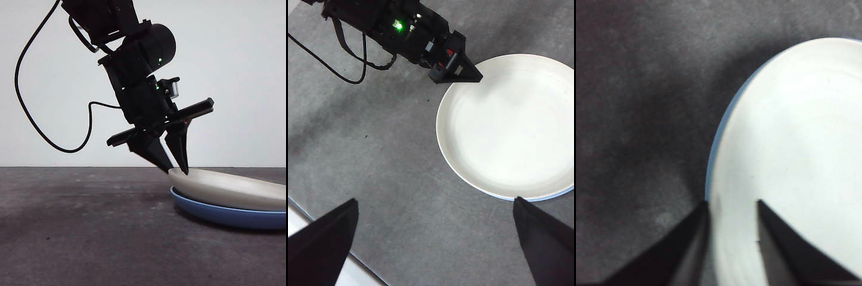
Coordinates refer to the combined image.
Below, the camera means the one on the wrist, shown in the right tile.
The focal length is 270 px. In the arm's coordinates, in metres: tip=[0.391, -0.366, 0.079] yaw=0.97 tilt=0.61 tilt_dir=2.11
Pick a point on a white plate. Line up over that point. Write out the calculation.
White plate: at (818, 149)
Spot straight below the gripper: (722, 206)
Offset right in the picture ≈ 0.069 m
Offset up in the picture ≈ 0.037 m
Picture right, in the arm's axes = (cos(yaw), sin(yaw)) = (cos(0.97), sin(0.97)) = (0.565, 0.825)
Picture up, in the arm's axes = (-sin(yaw), cos(yaw)) = (-0.825, 0.565)
Move = offset right × picture right + offset up × picture up = 0.069 × (0.565, 0.825) + 0.037 × (-0.825, 0.565) = (0.008, 0.078) m
Goal = tip + move = (0.391, -0.366) + (0.008, 0.078) = (0.399, -0.288) m
Distance to move = √(0.008² + 0.078²) = 0.078 m
Already lined up (within 0.02 m)? 0.078 ≥ 0.02, so no
